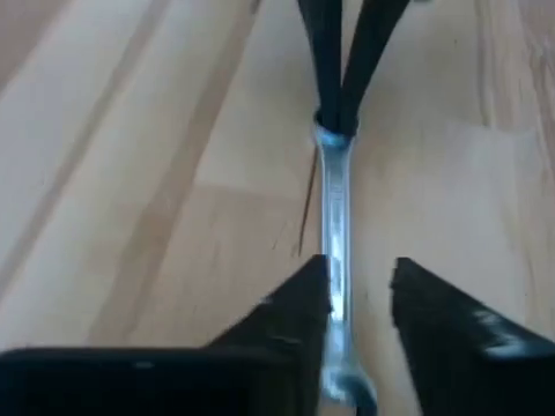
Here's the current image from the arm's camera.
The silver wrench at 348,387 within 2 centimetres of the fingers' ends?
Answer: no
